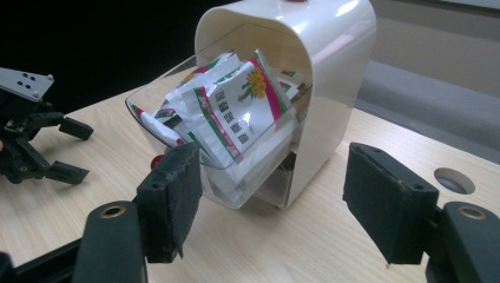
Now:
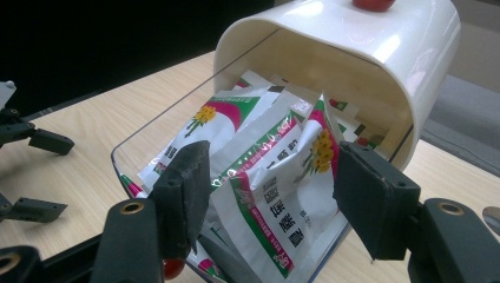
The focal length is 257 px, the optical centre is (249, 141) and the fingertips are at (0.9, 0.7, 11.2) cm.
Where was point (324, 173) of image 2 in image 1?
[261, 99]
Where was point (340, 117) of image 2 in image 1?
[287, 80]
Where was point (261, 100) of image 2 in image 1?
[221, 59]
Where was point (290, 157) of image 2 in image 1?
[231, 78]
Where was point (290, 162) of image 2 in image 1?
[232, 82]
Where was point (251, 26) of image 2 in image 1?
[217, 17]
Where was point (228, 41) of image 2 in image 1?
[203, 30]
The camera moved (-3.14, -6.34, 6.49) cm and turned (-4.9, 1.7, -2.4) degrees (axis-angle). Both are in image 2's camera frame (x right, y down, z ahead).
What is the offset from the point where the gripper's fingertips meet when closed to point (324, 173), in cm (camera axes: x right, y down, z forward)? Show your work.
Match in image 1: (261, 99)
Lens distortion: small
With the camera's turn undone = (261, 99) rotated by (4.9, -1.7, 2.4) degrees = (256, 77)
Parallax in y = 77 − 173 = -96 px
Pixels from centre = 77 − 141 = -64 px
Depth = (focal length × move down − pixels from centre × move ahead) ÷ parallax = (257 × (-6.34) − (-64) × 6.49) ÷ (-96) = (-1629.38 − (-415.36)) ÷ (-96) = -1214.02 ÷ (-96) = 12.6 cm
Right of the camera = (x − centre x) × depth ÷ focal length = (324 − 249) × 12.6 ÷ 257 = 3.7 cm
Down from the camera = (y − centre y) × depth ÷ focal length = (173 − 141) × 12.6 ÷ 257 = 1.6 cm
Offset = (right, down, depth) − fingertips = (3.7, 1.6, 12.6) − (0.9, 0.7, 11.2) = (2.8, 0.9, 1.4) cm
Would closing now pinch that exact spot? maybe
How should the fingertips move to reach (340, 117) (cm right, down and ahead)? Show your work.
Match in image 1: (287, 80)
Lens distortion: small
With the camera's turn undone = (287, 80) rotated by (4.9, -1.7, 2.4) degrees = (283, 58)
Parallax in y = 58 − 117 = -59 px
Pixels from centre = 58 − 141 = -83 px
Depth = (focal length × move down − pixels from centre × move ahead) ÷ parallax = (257 × (-6.34) − (-83) × 6.49) ÷ (-59) = (-1629.38 − (-538.67)) ÷ (-59) = -1090.71 ÷ (-59) = 18.5 cm
Right of the camera = (x − centre x) × depth ÷ focal length = (340 − 249) × 18.5 ÷ 257 = 6.6 cm
Down from the camera = (y − centre y) × depth ÷ focal length = (117 − 141) × 18.5 ÷ 257 = -1.7 cm
Offset = (right, down, depth) − fingertips = (6.6, -1.7, 18.5) − (0.9, 0.7, 11.2) = (5.7, -2.4, 7.3) cm
Would closing now pinch that exact spot? no
